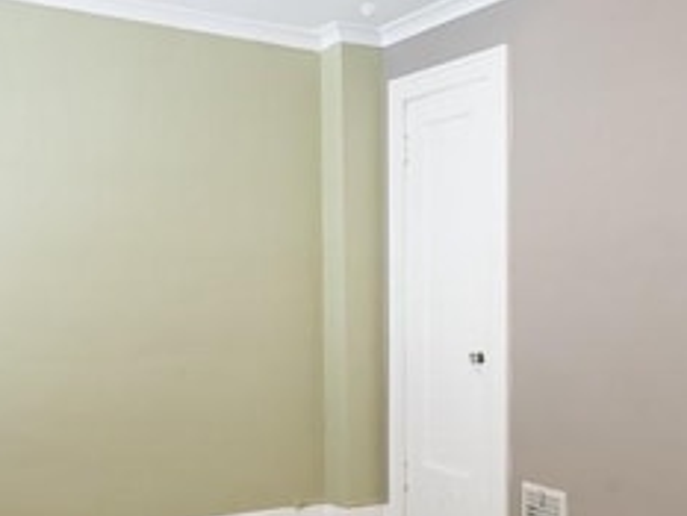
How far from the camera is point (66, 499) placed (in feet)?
12.4

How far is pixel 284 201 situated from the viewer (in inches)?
172

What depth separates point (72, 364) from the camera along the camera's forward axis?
150 inches

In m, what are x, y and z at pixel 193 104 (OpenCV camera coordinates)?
(-0.68, -0.68, 4.15)

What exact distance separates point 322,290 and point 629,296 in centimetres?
169

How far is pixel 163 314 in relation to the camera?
4.03 m

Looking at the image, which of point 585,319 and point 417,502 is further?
point 417,502

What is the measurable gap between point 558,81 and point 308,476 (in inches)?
85.5

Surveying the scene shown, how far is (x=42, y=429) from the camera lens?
3736 millimetres

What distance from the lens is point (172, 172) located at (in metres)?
4.08

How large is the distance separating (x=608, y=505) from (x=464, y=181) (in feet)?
4.86

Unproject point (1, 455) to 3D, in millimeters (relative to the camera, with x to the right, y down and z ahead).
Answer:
(-1369, 795, 3647)

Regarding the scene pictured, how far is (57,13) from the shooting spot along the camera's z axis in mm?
3834

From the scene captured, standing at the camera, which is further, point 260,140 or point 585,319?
point 260,140

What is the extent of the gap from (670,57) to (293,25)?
1.88 meters

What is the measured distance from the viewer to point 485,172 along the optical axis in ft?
12.6

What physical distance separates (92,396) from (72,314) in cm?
36

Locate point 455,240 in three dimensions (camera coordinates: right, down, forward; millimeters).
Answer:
(489, -71, 4003)

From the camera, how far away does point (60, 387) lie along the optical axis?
12.4ft

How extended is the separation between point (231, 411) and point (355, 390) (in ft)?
1.94

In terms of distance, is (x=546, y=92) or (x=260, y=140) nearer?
(x=546, y=92)
